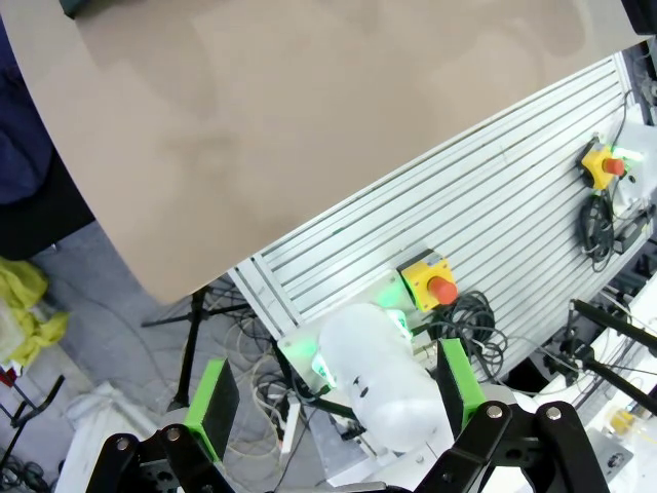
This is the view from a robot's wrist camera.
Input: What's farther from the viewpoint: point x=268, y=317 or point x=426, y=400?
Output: Point x=268, y=317.
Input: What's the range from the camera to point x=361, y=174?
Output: 43.6 centimetres.
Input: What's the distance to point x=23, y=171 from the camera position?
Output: 63.6 centimetres.
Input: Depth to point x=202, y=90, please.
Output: 36.1 centimetres.
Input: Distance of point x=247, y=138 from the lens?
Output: 39.0 centimetres.
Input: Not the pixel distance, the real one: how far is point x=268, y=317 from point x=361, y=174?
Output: 30.6 centimetres.
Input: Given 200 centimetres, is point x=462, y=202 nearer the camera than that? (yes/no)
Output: Yes.
